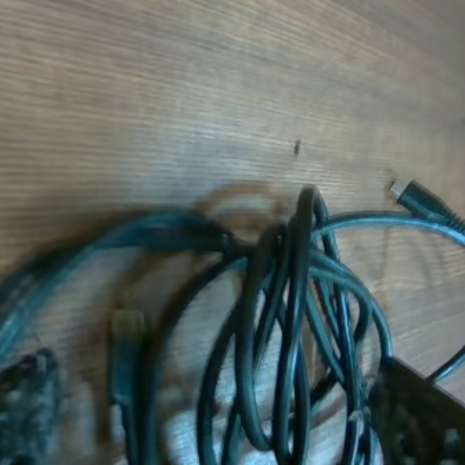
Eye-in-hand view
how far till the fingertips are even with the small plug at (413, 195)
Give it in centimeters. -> 17.0 centimeters
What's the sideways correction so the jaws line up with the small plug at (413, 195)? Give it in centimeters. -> right: 11.2 centimeters
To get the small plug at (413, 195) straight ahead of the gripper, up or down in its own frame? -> down
